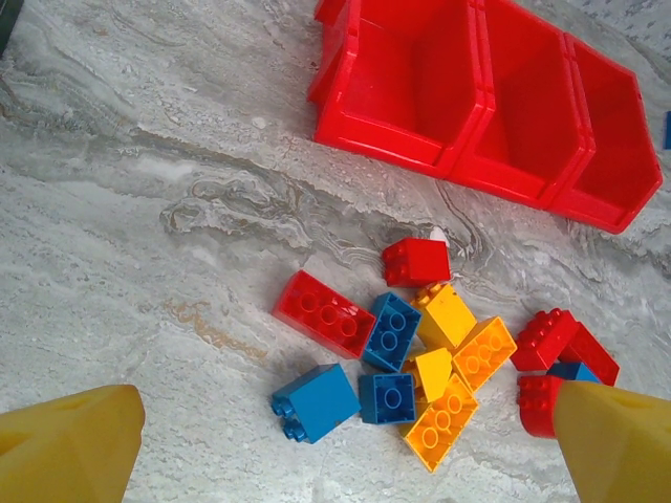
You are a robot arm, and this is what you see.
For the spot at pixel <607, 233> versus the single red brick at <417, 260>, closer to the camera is the single red brick at <417, 260>.
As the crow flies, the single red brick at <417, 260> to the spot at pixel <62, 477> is 10.3 in.
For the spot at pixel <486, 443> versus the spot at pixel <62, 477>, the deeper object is the spot at pixel <486, 443>.
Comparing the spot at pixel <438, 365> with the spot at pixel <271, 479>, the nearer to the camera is the spot at pixel <271, 479>.
